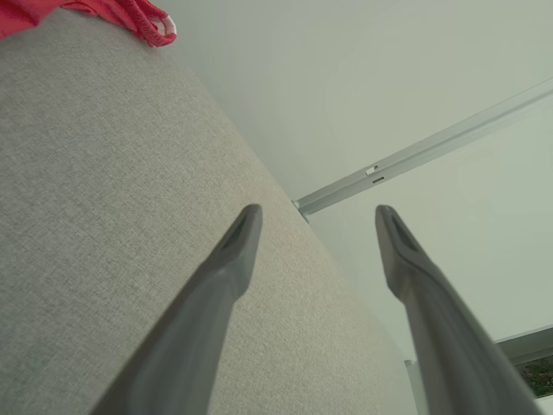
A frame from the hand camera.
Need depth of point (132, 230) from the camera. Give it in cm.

approximately 21.5 centimetres

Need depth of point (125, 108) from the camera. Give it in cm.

approximately 25.7 centimetres

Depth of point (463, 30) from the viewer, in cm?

approximately 54.1 centimetres

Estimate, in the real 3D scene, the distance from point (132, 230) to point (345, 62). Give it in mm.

approximately 597 millimetres

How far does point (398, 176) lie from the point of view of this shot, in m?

approximately 0.771 metres

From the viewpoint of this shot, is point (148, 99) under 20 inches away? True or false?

true

